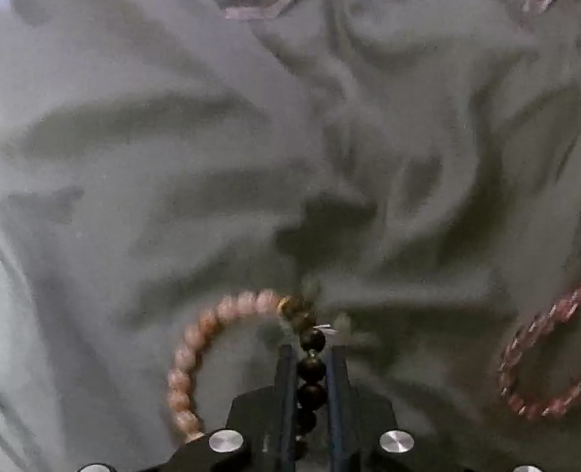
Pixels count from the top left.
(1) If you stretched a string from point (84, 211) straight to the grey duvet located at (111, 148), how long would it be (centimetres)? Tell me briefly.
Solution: Taking depth into account, point (84, 211) and the grey duvet located at (111, 148) are 3.2 cm apart.
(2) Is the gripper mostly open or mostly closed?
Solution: Closed
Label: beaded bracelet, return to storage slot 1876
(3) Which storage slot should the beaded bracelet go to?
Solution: The beaded bracelet should go to storage slot 1876.
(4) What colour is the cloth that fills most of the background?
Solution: Grey
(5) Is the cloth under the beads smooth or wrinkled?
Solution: Wrinkled, with soft folds
